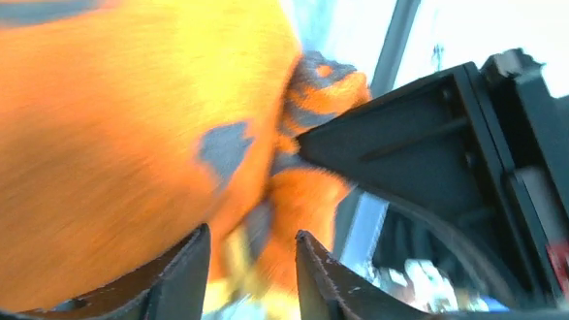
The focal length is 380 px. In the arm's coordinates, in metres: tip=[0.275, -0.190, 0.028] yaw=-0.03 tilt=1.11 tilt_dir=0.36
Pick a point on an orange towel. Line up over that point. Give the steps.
Orange towel: at (128, 112)
Where the gripper would land: (212, 224)
Offset right in the picture: about -0.035 m
Offset up in the picture: about 0.058 m
Picture right, in the arm's axes = (cos(yaw), sin(yaw)) = (cos(-0.03), sin(-0.03)) = (1.000, -0.030)
Picture up, in the arm's axes = (-sin(yaw), cos(yaw)) = (0.030, 1.000)
Move = offset right * picture right + offset up * picture up = -0.035 * (1.000, -0.030) + 0.058 * (0.030, 1.000) = (-0.033, 0.059) m
Goal = tip + move = (0.275, -0.190) + (-0.033, 0.059) = (0.242, -0.131) m
Distance to move = sqrt((-0.033)^2 + 0.059^2) = 0.068 m
Lined up before the move (within 0.02 m)? 0.068 >= 0.02, so no
